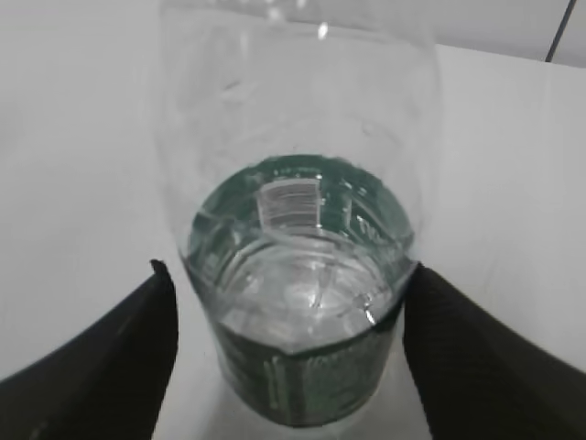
### Does the ray from the fingers go within 2 centimetres of the bottle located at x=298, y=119?
yep

### Tell me how much farther the gripper must advance to line up with the bottle.
18.6 centimetres

